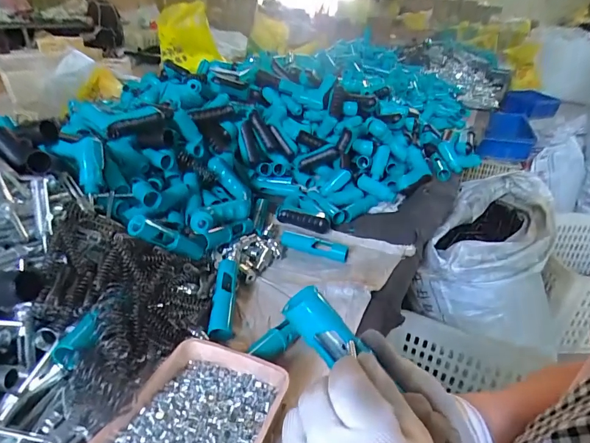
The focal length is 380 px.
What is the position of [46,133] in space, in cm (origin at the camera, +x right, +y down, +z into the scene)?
(-38.0, -13.5, 59.3)

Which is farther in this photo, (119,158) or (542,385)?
(119,158)

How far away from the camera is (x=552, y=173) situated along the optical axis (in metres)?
1.968

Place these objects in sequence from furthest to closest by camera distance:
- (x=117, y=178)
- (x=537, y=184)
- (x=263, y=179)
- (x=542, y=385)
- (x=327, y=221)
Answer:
(x=537, y=184) → (x=263, y=179) → (x=327, y=221) → (x=117, y=178) → (x=542, y=385)

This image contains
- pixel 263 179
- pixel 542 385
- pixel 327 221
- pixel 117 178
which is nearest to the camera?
pixel 542 385

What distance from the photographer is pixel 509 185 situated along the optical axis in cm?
103.3

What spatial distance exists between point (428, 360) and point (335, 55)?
1192mm

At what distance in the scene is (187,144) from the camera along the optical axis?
2.521ft

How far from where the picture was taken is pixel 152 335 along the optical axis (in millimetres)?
466

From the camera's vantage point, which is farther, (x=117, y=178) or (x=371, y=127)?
(x=371, y=127)

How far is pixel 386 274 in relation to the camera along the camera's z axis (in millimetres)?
636

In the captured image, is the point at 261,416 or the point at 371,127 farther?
the point at 371,127

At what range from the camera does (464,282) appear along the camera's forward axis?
85.6cm

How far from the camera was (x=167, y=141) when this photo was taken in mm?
733

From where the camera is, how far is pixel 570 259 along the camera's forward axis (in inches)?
61.06

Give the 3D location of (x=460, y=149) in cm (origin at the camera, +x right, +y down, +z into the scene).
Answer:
(42.1, -18.2, 96.2)

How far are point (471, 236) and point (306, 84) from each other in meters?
0.613

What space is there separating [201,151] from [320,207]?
27.0 cm

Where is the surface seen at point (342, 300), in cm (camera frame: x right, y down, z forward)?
(7.0, 11.6, 56.0)

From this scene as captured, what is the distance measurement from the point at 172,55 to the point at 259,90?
0.451 metres

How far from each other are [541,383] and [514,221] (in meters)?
0.824

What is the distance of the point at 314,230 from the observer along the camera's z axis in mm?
746

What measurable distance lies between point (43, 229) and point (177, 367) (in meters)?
0.242
